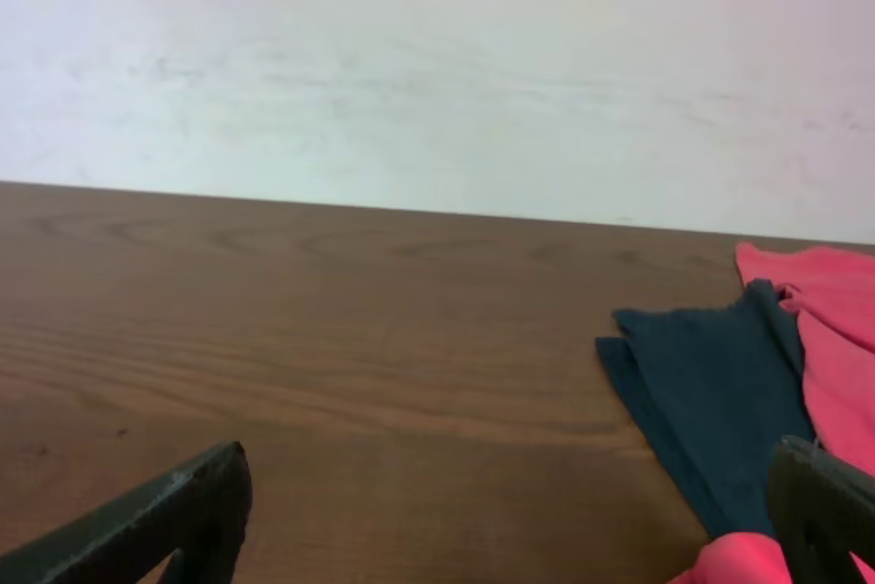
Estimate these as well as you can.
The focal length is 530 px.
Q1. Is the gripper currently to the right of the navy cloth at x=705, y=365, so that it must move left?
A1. no

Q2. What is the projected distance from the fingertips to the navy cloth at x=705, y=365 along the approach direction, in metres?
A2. 0.238

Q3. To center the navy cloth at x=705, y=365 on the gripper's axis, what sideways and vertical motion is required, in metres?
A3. right: 0.138; down: 0.127

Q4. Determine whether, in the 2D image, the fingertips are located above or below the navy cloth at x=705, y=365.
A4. below

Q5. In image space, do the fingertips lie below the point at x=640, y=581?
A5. no

